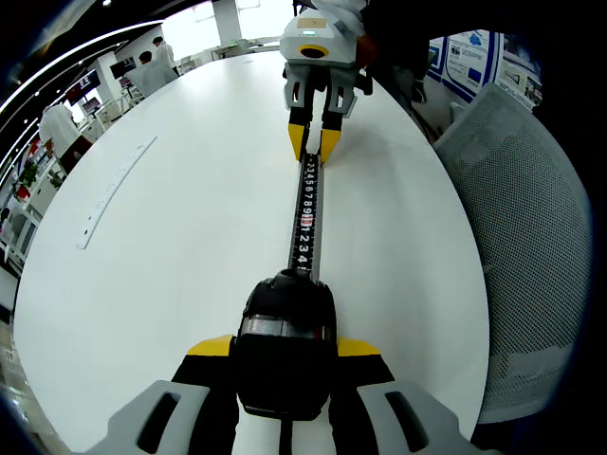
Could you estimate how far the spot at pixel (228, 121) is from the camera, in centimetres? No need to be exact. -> 33
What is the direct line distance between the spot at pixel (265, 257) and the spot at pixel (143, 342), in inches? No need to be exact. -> 6
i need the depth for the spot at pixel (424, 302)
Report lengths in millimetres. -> 150
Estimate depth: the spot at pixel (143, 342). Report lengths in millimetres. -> 139
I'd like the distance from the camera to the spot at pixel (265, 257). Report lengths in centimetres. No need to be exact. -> 18
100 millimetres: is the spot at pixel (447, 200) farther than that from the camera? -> Yes
